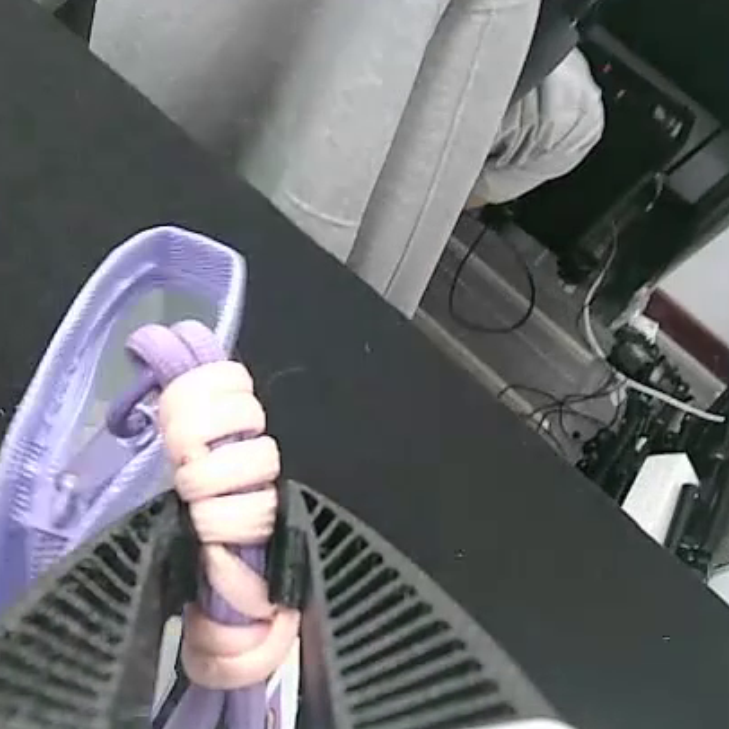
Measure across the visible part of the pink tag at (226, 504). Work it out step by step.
Physical span ≈ 5.3 cm
Edges: (212, 363), (246, 684)
Span in the image = sqrt((246 - 212)^2 + (684 - 363)^2) = 323 px
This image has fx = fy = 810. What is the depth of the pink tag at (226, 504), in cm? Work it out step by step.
Distance from the camera = focal length * physical span / span in the image = 810 * 5.3 / 323 = 13.3 cm
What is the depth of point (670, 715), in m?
0.423
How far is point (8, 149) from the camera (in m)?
0.456
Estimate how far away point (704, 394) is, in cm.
144.4
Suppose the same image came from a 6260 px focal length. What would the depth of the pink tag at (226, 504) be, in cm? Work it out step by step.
Distance from the camera = focal length * physical span / span in the image = 6260 * 5.3 / 323 = 102.7 cm
